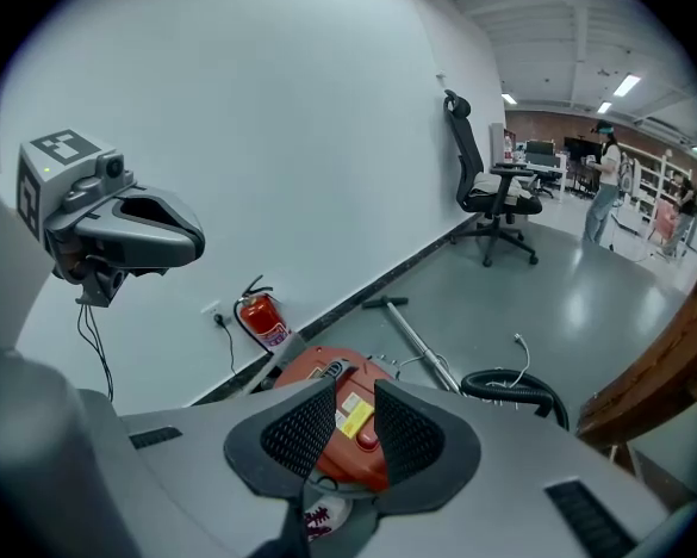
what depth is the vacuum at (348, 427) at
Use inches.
Around 9.0 in
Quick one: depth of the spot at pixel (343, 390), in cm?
Around 27.9 cm
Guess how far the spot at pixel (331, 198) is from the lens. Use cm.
Around 75.4 cm
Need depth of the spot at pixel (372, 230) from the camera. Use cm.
Around 94.1 cm
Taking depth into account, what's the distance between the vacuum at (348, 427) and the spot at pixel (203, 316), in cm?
Around 69.1 cm
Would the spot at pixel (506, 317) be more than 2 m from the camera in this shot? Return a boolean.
False
